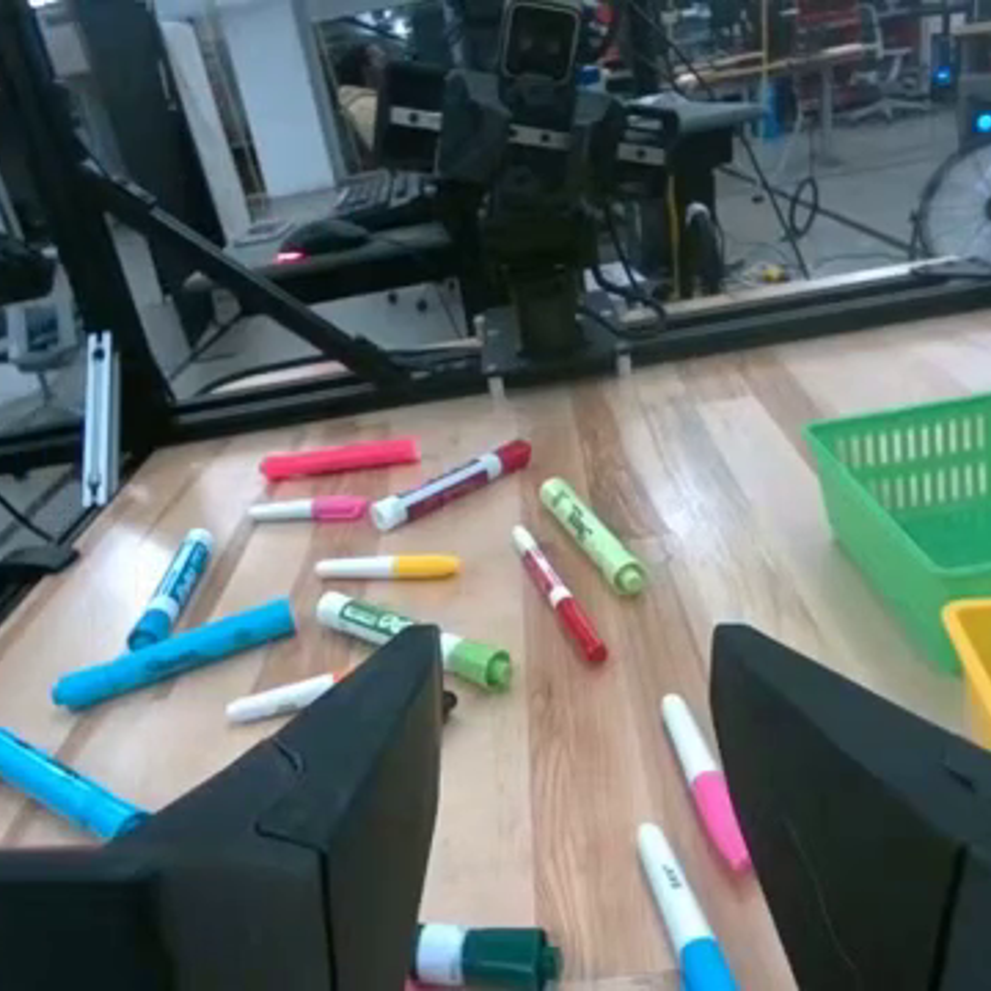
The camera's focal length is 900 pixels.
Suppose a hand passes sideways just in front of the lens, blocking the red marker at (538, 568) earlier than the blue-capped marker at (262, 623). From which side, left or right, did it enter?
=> right
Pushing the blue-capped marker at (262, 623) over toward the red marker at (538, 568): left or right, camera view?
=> right
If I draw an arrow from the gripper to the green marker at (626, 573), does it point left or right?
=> right
